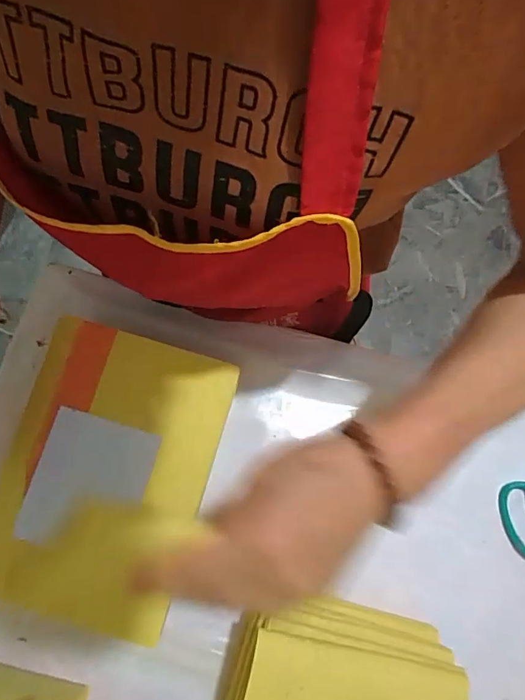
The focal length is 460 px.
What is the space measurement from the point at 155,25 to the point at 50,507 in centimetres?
33.4

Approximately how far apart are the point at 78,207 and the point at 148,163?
0.210 ft

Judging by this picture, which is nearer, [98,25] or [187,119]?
[98,25]

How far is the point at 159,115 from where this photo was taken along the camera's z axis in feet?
0.647

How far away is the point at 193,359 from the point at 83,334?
0.310 feet

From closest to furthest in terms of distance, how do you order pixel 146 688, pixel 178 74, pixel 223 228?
pixel 178 74, pixel 223 228, pixel 146 688

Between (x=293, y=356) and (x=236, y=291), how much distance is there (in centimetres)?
16.9

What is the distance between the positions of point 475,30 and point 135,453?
335 millimetres

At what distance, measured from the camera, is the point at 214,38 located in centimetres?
16.9

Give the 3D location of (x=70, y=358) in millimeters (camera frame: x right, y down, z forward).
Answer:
(-161, 7, 383)

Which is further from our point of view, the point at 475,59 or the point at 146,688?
the point at 146,688

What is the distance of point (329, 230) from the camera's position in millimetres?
223

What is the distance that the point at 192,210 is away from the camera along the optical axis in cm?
23.2

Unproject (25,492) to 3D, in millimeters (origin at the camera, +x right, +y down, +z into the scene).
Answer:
(-189, 113, 360)

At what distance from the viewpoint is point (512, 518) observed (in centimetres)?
43.3

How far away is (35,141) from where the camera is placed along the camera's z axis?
0.721ft

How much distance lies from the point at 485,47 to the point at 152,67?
0.121 meters

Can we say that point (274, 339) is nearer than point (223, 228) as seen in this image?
No

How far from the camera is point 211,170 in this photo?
0.689 ft

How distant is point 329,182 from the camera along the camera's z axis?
7.89 inches

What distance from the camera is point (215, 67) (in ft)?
0.584

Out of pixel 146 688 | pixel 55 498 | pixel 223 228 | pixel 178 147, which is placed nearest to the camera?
pixel 178 147

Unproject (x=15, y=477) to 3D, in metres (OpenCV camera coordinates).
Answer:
(-0.198, 0.102, 0.363)
